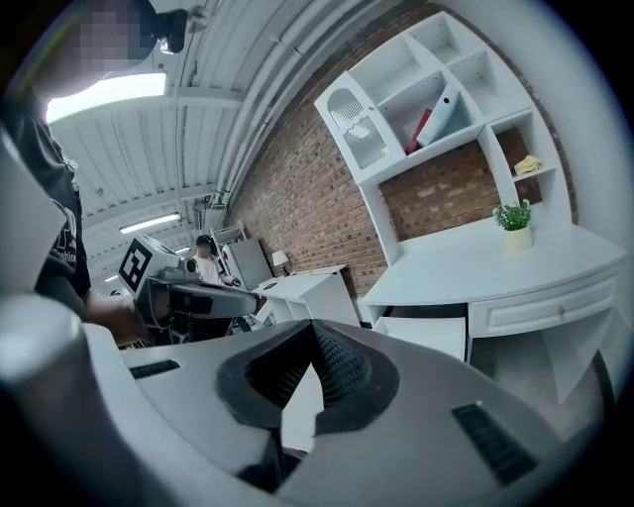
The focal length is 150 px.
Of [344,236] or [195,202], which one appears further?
[195,202]

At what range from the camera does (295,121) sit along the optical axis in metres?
1.285

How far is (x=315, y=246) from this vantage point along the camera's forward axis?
166.1 cm

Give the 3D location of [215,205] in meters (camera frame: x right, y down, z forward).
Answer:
(-2.097, -0.921, 2.810)

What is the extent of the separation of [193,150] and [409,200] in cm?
272.8

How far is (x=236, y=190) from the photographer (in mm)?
2748

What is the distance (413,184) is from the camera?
829 millimetres

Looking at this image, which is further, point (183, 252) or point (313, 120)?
point (183, 252)

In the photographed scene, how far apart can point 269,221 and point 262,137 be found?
118.3 centimetres

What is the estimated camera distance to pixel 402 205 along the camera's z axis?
0.925 m

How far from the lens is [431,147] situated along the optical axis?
1.593 ft

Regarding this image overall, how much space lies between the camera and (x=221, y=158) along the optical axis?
208.2cm

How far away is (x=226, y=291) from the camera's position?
0.167 metres

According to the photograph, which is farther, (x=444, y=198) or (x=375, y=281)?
(x=375, y=281)

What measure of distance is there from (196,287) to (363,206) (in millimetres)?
1190

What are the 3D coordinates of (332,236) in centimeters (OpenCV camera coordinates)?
(18.5, -12.1, 145.6)

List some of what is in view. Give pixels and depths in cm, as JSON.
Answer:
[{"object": "drawer", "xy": [426, 335], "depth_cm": 45.4}]

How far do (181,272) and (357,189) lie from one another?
1209 mm
